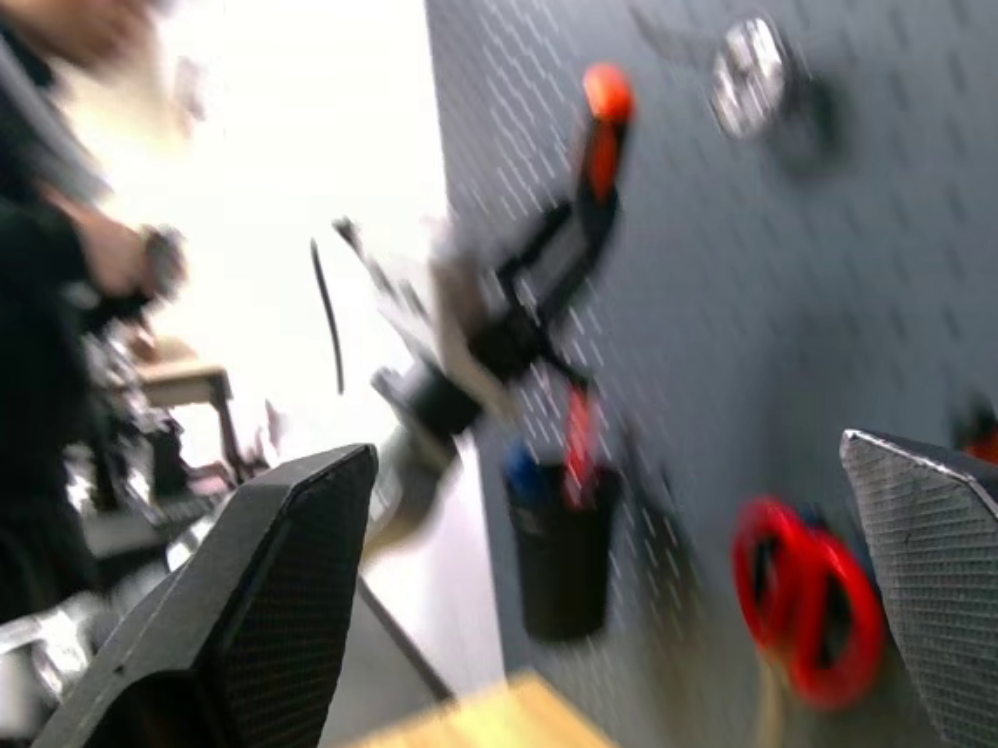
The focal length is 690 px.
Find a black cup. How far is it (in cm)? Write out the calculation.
Position in the image: (548, 597)
Opposite edges: (517, 552), (608, 552)
Span in the image = 608 - 517 = 91 px
Real span ~ 6.1 cm
Depth = focal length * real span / span in the image = 690 * 6.1 / 91 = 46.3 cm
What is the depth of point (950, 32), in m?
0.25
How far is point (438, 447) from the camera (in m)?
0.33
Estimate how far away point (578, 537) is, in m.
0.44
